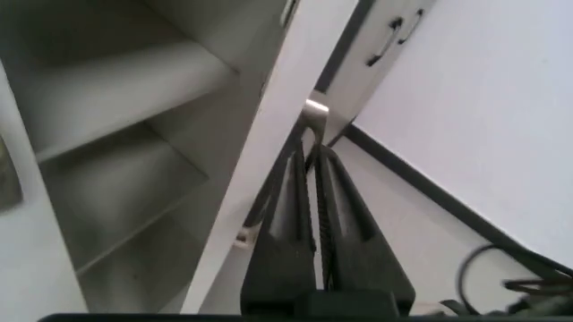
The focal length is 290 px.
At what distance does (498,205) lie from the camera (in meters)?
1.136

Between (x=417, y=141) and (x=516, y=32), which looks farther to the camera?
(x=417, y=141)

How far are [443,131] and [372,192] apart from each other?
0.379 metres

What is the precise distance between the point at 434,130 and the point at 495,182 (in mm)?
320

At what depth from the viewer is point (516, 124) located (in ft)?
3.331

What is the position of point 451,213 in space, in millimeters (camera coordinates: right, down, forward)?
(733, 207, 1228)

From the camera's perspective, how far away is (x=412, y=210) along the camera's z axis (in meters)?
1.160

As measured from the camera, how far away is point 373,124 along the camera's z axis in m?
1.204

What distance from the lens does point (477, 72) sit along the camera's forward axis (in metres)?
1.001

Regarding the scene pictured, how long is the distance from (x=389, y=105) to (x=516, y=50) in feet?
1.433

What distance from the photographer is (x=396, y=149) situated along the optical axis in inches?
48.01

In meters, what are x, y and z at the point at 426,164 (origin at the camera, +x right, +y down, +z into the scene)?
(0.622, -0.006, 1.230)

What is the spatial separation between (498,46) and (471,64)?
3.55 inches

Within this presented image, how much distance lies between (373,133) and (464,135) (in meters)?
0.344

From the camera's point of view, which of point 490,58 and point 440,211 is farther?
point 440,211

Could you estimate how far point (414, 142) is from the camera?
1211mm

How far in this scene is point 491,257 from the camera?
38.36 inches

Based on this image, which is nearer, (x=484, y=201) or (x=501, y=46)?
(x=501, y=46)

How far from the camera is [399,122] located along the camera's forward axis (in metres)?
1.186

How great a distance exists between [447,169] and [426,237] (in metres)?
0.320

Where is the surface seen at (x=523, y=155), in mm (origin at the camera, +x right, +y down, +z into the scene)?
(896, -38, 1046)
